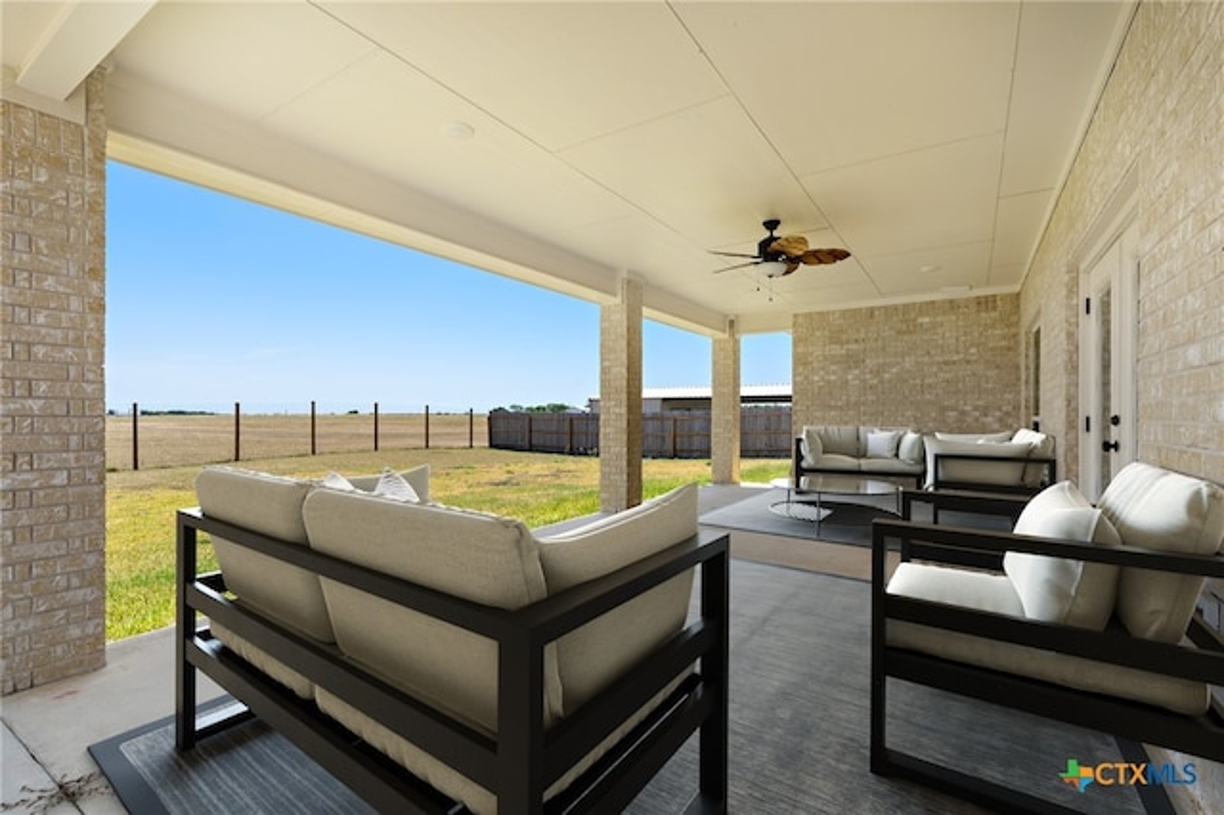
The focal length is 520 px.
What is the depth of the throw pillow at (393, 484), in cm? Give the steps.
Edge pixels: (374, 487), (420, 501)
Real size ≈ 17.8 cm
Apparent size = √((420 - 374)² + (501 - 487)²) = 48 px
Depth = focal length · real size / apparent size = 520 · 17.8 / 48 = 192.8 cm
